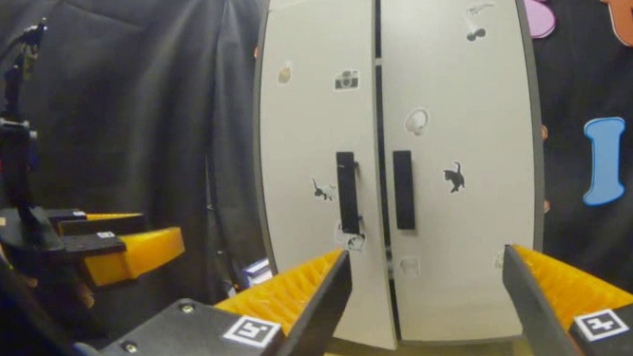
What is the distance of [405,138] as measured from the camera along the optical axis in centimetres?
50.5

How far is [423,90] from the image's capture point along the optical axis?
47.9 cm

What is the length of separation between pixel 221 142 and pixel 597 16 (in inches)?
55.12

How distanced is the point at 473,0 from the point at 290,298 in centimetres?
58.5

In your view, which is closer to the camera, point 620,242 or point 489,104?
point 489,104

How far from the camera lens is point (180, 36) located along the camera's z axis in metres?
0.893

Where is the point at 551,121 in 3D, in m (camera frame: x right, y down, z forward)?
(0.656, -0.162, 0.659)

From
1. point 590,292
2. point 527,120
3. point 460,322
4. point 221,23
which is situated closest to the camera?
point 590,292

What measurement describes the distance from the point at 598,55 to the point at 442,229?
0.791 metres

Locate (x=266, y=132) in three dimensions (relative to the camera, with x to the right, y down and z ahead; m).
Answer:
(-0.102, -0.098, 0.602)

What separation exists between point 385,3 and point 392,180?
0.385 m

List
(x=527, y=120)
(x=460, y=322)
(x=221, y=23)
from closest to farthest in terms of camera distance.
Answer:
(x=527, y=120), (x=460, y=322), (x=221, y=23)

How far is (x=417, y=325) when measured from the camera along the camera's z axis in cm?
54.5

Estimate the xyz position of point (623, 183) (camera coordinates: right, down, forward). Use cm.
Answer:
(91.4, 7.7, 58.5)

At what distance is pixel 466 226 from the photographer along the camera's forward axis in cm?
48.1

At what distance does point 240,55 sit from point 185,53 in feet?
0.715

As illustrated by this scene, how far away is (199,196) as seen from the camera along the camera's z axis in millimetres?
1085

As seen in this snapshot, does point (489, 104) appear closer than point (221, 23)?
Yes

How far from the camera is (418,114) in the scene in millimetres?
489

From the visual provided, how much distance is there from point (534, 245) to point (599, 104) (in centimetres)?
59.9

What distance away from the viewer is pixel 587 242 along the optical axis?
26.29 inches

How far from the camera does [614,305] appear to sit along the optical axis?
59 mm

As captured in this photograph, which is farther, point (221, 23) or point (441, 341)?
point (221, 23)
